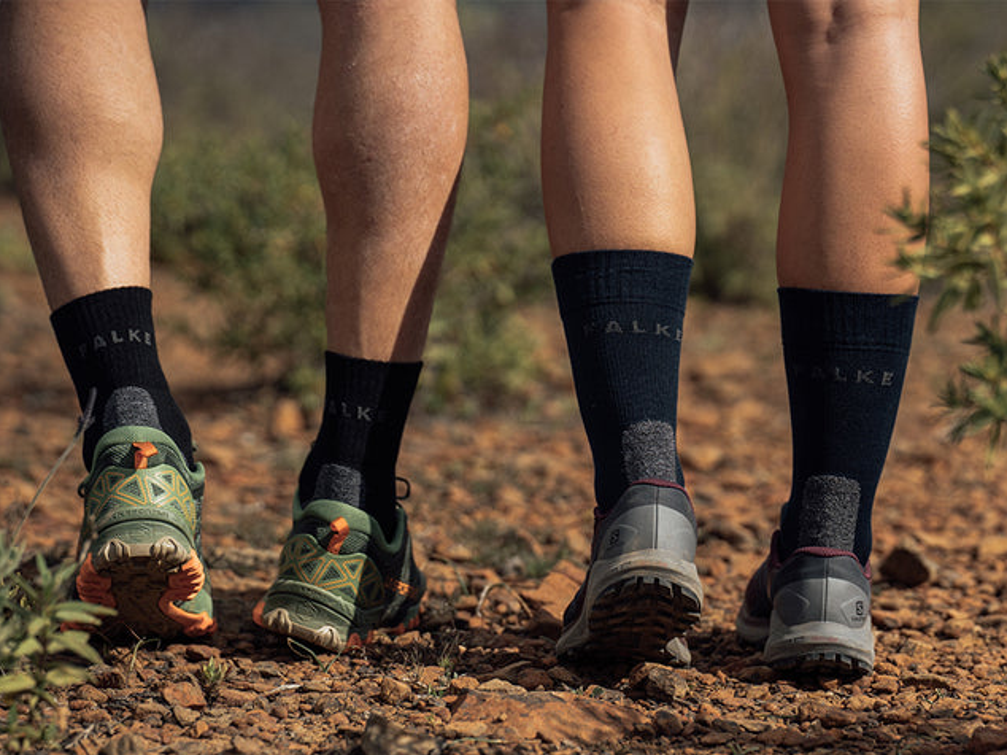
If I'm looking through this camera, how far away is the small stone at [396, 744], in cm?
Approx. 112.8 cm.
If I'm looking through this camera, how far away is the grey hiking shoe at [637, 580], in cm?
Approx. 120.9 cm.
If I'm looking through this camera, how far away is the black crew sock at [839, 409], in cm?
Approx. 127.3 cm.
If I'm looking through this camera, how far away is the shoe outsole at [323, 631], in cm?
Approx. 132.2 cm.
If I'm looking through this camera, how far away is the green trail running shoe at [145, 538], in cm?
Approx. 122.3 cm.
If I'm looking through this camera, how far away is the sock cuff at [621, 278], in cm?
Approx. 125.3 cm.
